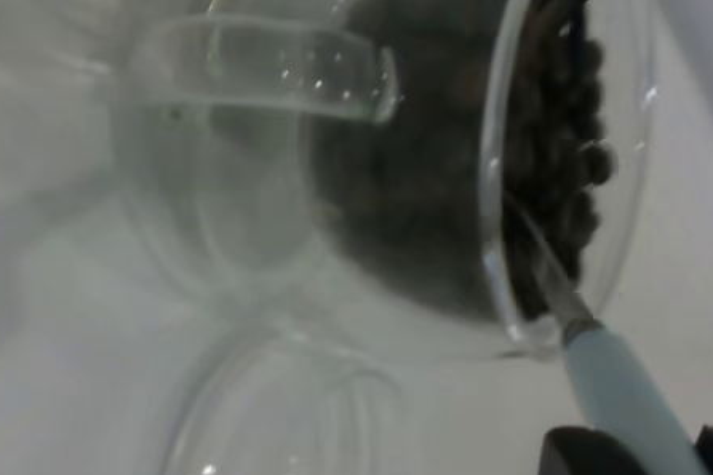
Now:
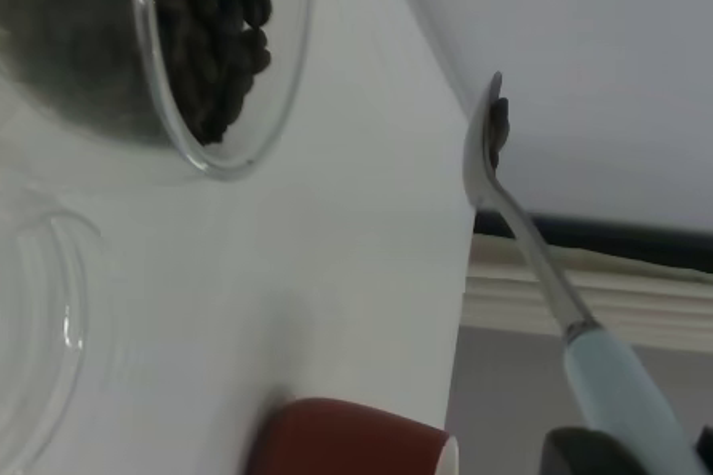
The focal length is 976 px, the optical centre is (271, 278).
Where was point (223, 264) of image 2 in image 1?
[509, 415]
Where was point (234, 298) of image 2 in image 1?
[519, 451]
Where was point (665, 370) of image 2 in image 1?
out of view
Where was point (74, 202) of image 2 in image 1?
[370, 354]
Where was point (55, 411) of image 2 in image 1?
out of view
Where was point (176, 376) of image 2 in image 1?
out of view
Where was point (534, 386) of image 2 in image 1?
out of view
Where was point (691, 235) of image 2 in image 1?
out of view
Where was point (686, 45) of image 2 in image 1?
out of view
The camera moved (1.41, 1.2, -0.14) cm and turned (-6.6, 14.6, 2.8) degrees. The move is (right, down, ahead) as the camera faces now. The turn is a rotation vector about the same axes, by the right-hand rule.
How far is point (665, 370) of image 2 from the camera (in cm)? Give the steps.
Match in image 1: out of view, so can't triangulate
Depth by eye ≈ 144.4 cm
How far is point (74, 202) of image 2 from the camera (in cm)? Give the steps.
Match in image 1: (370, 354)
Lens distortion: small
With the camera's turn undone = (370, 354) rotated by (6.6, -14.6, -2.8) degrees = (120, 242)
Shift in x = 120 − 74 = 46 px
Pixels from centre = 120 − 271 = -151 px
Depth = (focal length × move right − pixels from centre × move ahead) / shift = (976 × 1.41 − (-151) × (-0.14)) / 46 = (1376.16 − 21.14) / 46 = 1355.02 / 46 = 29.5 cm
